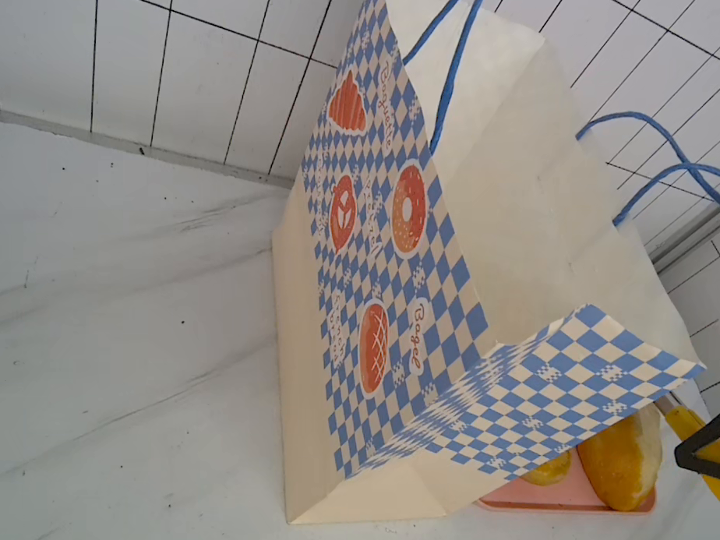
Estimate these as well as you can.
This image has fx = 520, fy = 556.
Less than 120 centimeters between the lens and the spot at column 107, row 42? yes
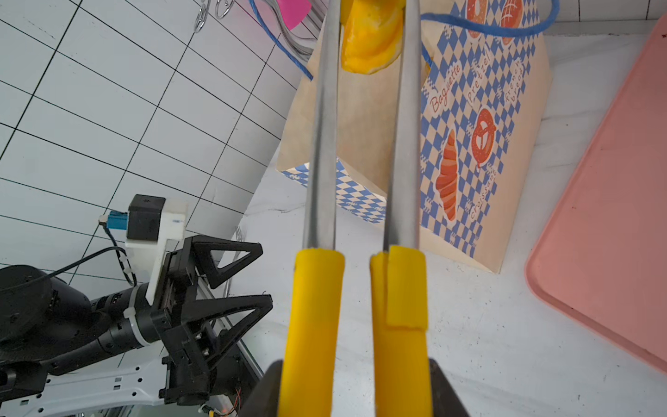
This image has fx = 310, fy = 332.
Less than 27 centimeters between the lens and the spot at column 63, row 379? no
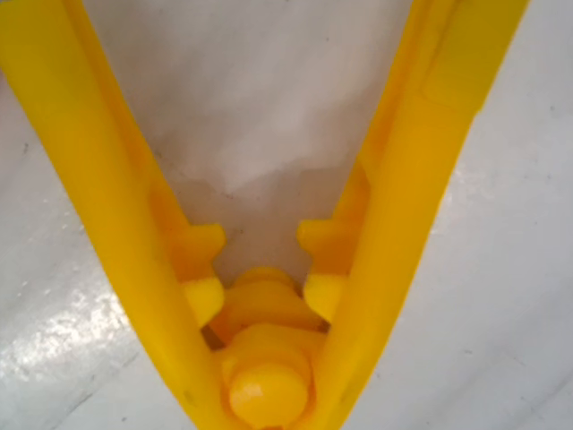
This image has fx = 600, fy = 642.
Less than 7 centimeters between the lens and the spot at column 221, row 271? no
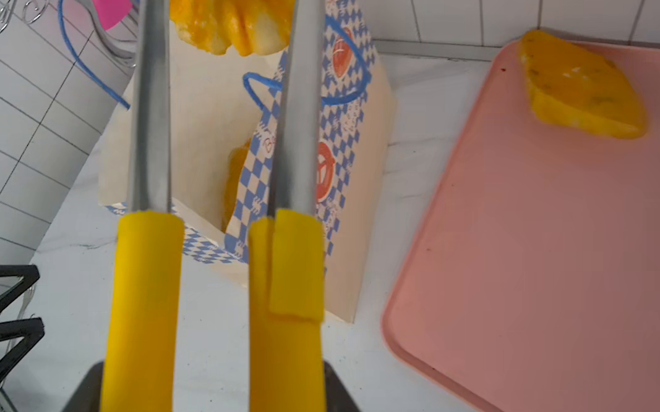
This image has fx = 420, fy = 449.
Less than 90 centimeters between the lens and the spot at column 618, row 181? yes
